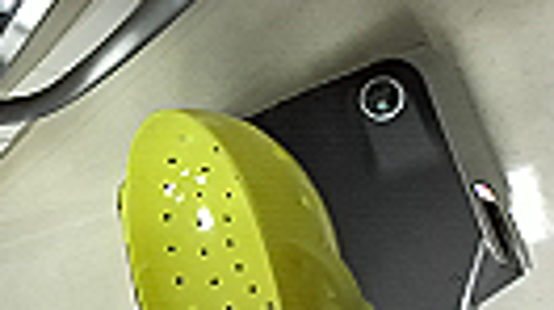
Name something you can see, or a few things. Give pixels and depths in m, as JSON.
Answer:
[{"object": "yellow-green bowl", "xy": [220, 249], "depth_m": 0.206}]

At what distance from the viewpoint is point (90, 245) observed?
135.1 cm

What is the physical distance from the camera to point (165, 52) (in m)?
1.038

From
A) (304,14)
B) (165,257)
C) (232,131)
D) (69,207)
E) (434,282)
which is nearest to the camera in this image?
(232,131)

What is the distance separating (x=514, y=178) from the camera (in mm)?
679

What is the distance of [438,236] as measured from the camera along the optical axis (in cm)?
45.7

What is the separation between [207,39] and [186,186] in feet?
2.687

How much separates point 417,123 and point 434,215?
4.42 inches

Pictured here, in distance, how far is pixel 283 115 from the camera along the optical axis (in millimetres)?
566

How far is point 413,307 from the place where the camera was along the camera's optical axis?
470 mm

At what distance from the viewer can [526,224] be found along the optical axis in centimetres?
67.8

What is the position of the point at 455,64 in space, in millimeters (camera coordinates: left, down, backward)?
(-317, -161, -701)

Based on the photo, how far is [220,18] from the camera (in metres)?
0.931

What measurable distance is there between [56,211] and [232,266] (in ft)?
4.930

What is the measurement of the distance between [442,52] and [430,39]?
0.106ft

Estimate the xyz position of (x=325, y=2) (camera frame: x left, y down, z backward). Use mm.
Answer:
(-99, -318, -802)

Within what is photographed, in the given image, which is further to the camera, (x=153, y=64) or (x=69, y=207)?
(x=69, y=207)

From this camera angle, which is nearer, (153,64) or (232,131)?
(232,131)
